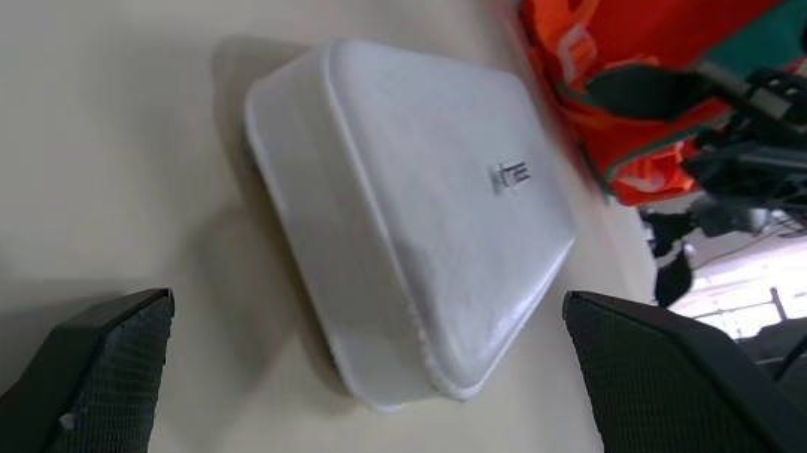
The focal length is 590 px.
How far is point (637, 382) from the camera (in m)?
0.08
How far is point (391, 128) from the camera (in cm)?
12.1
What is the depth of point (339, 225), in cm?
11.7
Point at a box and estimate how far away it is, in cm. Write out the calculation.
Location: (419, 197)
Opposite edges: (360, 40), (491, 371)
Size in pixels = sqrt((491 - 360)^2 + (371 - 40)^2) = 356 px
True size ≈ 7.5 cm
Depth = focal length * true size / size in pixels = 590 * 7.5 / 356 = 12.4 cm
